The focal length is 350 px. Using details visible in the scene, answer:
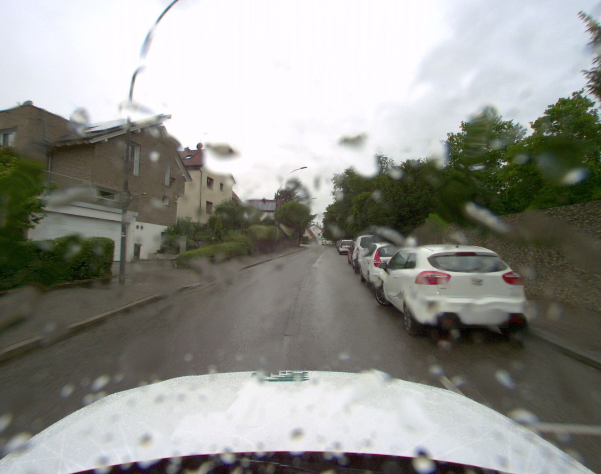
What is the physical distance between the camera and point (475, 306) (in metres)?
5.36

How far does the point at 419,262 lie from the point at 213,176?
38032mm

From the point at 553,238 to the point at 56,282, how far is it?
13.6 meters

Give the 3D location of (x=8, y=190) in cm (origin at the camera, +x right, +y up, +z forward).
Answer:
(-760, 118, 855)

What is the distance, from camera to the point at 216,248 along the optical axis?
22.2 metres

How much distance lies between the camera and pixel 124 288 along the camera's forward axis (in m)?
9.76

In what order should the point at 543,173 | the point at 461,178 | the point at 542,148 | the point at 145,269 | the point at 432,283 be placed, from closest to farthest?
the point at 432,283
the point at 145,269
the point at 542,148
the point at 543,173
the point at 461,178

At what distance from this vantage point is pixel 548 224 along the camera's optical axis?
9153mm

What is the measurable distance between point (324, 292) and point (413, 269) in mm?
4725

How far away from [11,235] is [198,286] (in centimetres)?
747

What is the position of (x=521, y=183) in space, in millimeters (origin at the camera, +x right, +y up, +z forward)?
(14452, 3476, 24466)

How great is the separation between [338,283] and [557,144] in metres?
17.5

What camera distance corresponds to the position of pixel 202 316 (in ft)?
23.2

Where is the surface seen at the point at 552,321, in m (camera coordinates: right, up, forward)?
(4.43, -1.48, 6.60)

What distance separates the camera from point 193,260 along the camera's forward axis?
58.5 ft

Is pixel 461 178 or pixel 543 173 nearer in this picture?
pixel 543 173

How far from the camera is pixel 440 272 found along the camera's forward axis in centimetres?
555

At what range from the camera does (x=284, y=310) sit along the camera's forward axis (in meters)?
7.83

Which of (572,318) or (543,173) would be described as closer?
(572,318)

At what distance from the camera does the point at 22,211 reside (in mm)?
8570

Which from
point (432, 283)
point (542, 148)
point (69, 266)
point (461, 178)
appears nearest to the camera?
point (432, 283)

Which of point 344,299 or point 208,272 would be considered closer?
point 344,299

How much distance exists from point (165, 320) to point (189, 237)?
68.1 feet
